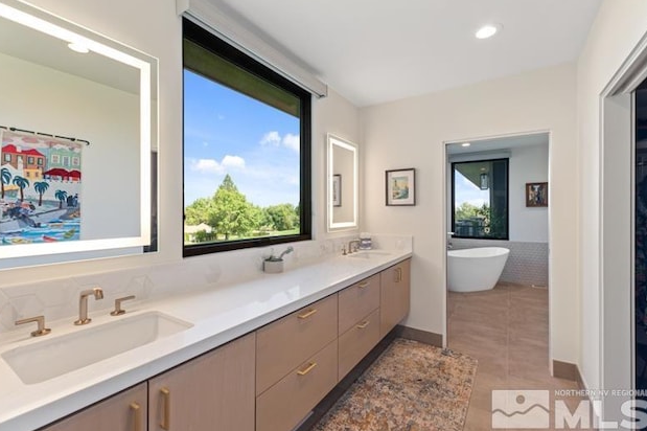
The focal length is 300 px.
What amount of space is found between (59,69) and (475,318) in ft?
13.6

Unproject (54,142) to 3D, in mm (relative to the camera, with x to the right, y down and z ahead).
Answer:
(-1071, -289, 1197)

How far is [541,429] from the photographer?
1.82 meters

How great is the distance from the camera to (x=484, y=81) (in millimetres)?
2735

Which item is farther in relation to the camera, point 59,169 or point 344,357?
point 344,357

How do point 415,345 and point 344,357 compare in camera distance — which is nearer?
point 344,357

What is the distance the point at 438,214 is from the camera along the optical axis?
2958 millimetres

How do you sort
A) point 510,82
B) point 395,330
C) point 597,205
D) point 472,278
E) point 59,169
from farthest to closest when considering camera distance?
point 472,278, point 395,330, point 510,82, point 597,205, point 59,169

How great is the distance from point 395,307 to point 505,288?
3.19 m

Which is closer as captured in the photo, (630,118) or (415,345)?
(630,118)

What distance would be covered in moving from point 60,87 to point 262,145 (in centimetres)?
128

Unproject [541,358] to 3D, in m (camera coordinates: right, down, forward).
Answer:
(1.87, 1.22, 2.65)

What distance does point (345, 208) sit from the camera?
3171 millimetres

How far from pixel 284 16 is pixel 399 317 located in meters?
2.56

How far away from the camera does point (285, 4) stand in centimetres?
173

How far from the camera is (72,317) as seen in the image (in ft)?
3.85

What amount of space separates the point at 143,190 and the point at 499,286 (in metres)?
5.39

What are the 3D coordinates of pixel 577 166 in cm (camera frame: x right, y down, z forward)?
(192, -37, 233)

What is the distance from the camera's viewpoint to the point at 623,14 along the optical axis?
1396 millimetres

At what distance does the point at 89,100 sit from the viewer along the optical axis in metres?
1.31

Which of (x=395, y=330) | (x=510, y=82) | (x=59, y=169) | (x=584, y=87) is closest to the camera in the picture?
(x=59, y=169)

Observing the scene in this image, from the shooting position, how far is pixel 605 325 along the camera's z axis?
1672 millimetres

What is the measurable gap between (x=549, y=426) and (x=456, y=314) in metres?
1.96
